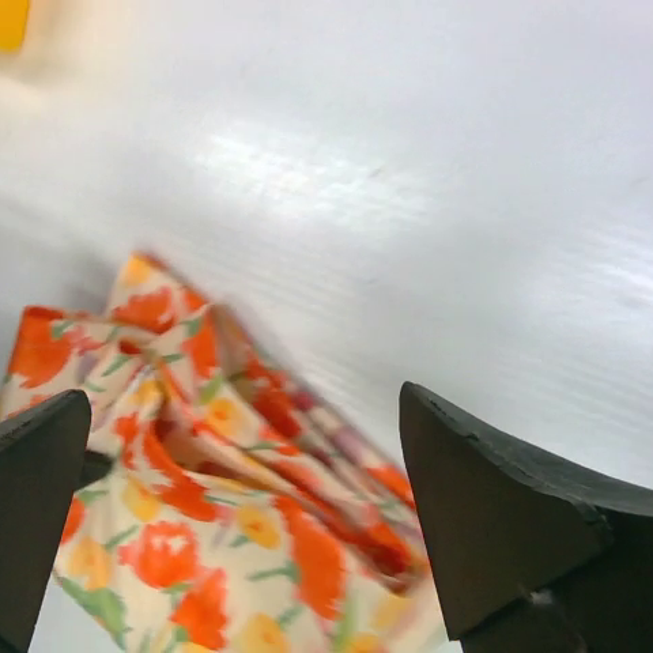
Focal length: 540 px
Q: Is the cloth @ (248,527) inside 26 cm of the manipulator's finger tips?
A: Yes
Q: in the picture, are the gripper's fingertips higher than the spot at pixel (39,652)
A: Yes
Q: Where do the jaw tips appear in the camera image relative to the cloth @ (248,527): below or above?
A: Above
